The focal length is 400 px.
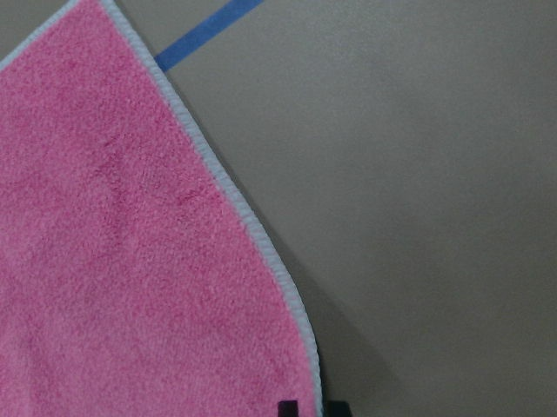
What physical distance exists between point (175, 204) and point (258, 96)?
0.063 m

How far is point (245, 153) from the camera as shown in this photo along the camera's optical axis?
0.183 metres

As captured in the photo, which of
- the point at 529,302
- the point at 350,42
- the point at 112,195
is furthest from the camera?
the point at 112,195

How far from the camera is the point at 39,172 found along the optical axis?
0.208m

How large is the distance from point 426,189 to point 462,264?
0.107 ft

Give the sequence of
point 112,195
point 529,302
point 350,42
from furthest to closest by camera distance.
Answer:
point 112,195
point 350,42
point 529,302

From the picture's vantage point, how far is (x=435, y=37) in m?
0.167

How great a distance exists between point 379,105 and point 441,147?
3.1 cm

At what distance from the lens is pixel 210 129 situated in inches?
7.41

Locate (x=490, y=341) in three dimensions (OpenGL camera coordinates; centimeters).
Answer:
(8.1, -5.2, -15.3)

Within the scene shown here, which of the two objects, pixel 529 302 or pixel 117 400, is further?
pixel 117 400

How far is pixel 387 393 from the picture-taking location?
0.526 feet

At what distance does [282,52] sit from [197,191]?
74 mm

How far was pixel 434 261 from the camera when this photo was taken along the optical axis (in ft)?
0.526

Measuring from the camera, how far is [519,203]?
15.5 cm

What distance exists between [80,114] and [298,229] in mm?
128

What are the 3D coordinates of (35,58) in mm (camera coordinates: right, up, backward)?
(-131, 80, -216)

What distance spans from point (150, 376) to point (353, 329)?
9.5 cm

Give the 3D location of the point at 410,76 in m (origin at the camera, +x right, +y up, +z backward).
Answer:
(0.055, 0.055, -0.168)

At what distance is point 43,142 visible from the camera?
0.686 ft

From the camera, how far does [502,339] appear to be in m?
0.152

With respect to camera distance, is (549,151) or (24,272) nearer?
(549,151)
